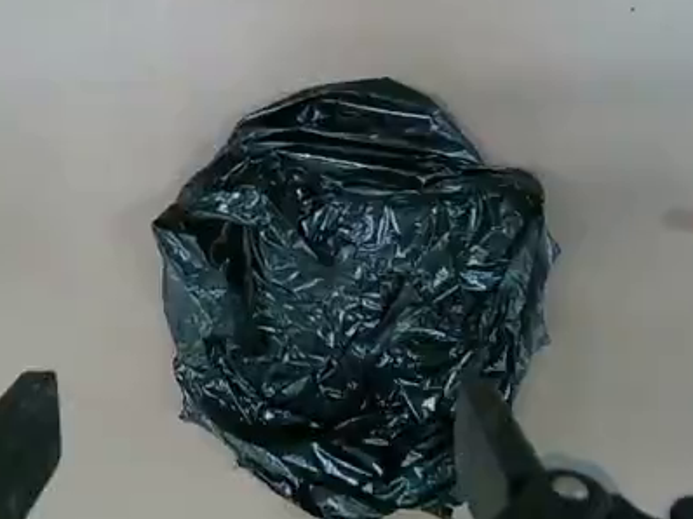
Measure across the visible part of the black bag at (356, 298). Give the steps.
Actual size ~ 33.3 cm
Edges: (234, 452), (477, 149)
Size in the image = sqrt((477 - 234)**2 + (452 - 149)**2) = 388 px
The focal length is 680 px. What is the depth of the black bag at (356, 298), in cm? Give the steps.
Distance from the camera = focal length * actual size / size in the image = 680 * 33.3 / 388 = 58.4 cm
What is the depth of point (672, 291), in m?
0.60
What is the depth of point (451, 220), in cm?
57.4
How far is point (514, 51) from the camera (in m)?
0.57
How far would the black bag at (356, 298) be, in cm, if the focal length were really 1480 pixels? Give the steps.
Distance from the camera = focal length * actual size / size in the image = 1480 * 33.3 / 388 = 127.0 cm
